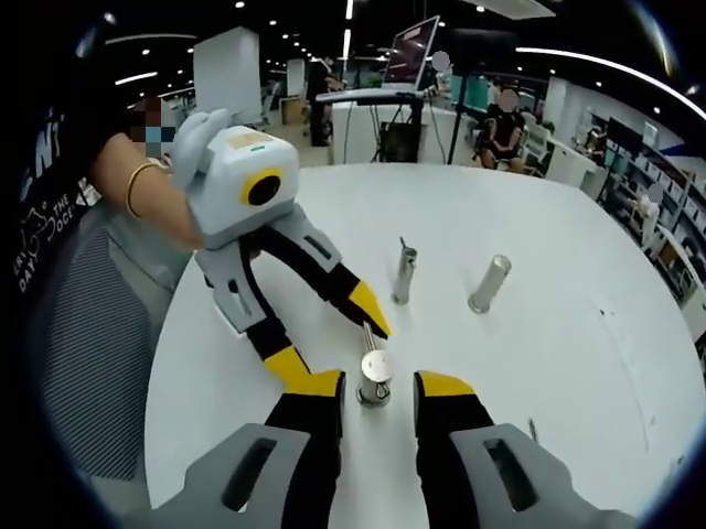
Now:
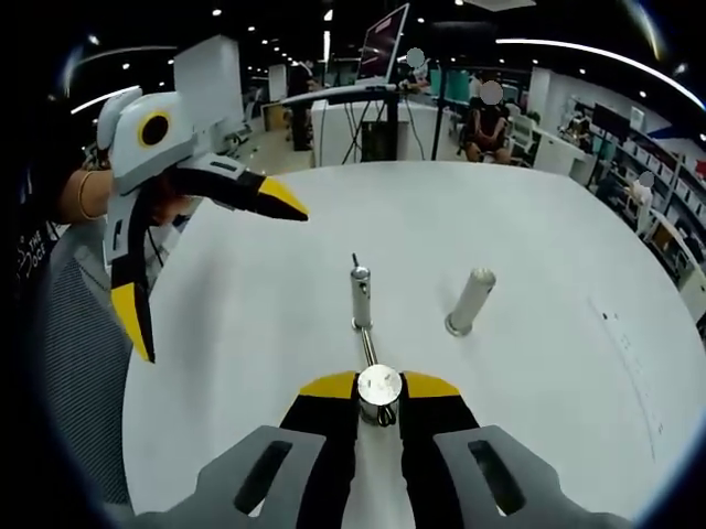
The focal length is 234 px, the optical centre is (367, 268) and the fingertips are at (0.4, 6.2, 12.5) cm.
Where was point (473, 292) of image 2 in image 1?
[492, 277]
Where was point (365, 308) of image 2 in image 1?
[407, 283]
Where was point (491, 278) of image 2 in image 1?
[508, 266]
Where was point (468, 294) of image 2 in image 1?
[488, 279]
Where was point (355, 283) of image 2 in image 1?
[405, 259]
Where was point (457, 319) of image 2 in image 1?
[478, 299]
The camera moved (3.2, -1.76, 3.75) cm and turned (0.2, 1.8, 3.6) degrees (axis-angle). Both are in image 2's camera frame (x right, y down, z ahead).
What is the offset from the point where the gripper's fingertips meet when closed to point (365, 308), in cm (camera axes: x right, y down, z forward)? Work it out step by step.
Match in image 1: (407, 283)
Lens distortion: small
Corrected for the turn = (407, 283) rotated by (-0.2, -1.8, -3.6) degrees = (400, 281)
Shift in x = 400 - 365 = 35 px
Pixels from centre = 400 - 367 = 33 px
Depth = (focal length * move right - pixels from centre * move ahead) / shift = (234 * 3.2 - 33 * 3.75) / 35 = (748.8 - 123.75) / 35 = 625.05 / 35 = 17.9 cm
Right of the camera = (x - centre x) * depth / focal length = (365 - 367) * 17.9 / 234 = -0.2 cm
Down from the camera = (y - centre y) * depth / focal length = (308 - 268) * 17.9 / 234 = 3.1 cm
Offset = (right, down, depth) - fingertips = (-0.2, 3.1, 17.9) - (0.4, 6.2, 12.5) = (-0.6, -3.1, 5.4) cm
Between the fingers? no
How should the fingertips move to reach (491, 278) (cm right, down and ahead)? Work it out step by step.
Match in image 1: (508, 266)
Lens distortion: too large to triangulate
Estimated depth ≈ 14.7 cm
Right of the camera ≈ 8.6 cm
Down from the camera ≈ 0.7 cm
Offset = (right, down, depth) - fingertips = (8.6, 0.7, 14.7) - (0.4, 6.2, 12.5) = (8.2, -5.5, 2.2) cm
Between the fingers? no
